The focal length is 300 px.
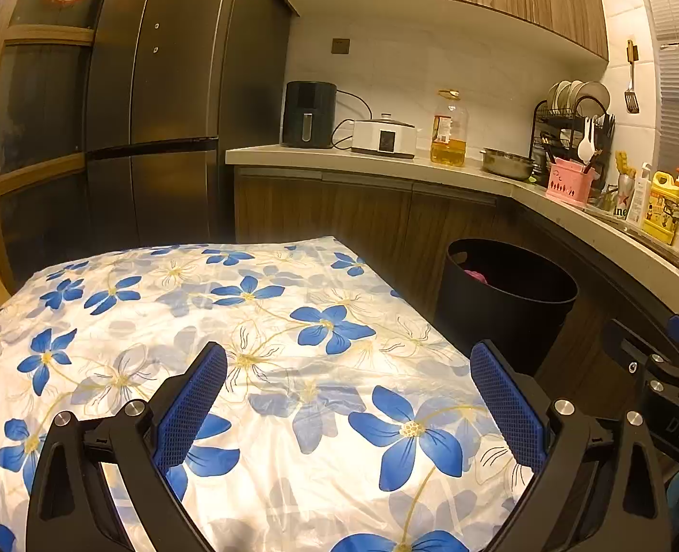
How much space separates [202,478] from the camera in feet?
0.548

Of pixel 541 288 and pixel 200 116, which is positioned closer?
pixel 541 288

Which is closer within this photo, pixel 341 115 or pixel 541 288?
pixel 541 288

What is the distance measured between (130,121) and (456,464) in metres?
1.245

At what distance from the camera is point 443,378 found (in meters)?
0.283

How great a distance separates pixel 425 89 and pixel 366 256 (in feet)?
3.000

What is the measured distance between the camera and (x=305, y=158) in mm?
888

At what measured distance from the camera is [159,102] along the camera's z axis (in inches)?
28.50

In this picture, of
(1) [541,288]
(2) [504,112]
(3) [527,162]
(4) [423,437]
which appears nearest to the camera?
(4) [423,437]

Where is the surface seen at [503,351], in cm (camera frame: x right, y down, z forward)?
(21.7, 10.2, 34.1)

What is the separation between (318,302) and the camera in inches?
15.80

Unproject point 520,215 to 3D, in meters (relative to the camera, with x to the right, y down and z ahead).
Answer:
(0.578, -0.189, 0.803)

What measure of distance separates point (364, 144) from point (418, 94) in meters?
0.480

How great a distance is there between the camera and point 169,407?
0.069 meters

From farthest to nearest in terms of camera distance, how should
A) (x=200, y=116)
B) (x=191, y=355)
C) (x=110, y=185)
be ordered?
(x=110, y=185), (x=200, y=116), (x=191, y=355)

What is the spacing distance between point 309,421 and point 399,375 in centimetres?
10.3

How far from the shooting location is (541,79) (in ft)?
3.384

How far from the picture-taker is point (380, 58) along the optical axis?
115.4cm

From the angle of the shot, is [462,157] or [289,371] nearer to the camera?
[289,371]

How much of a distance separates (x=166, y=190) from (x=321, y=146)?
2.151ft

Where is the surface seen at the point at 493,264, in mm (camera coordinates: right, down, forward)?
(288, -21, 503)

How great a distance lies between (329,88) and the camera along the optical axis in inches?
43.41

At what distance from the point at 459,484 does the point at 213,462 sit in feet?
0.639
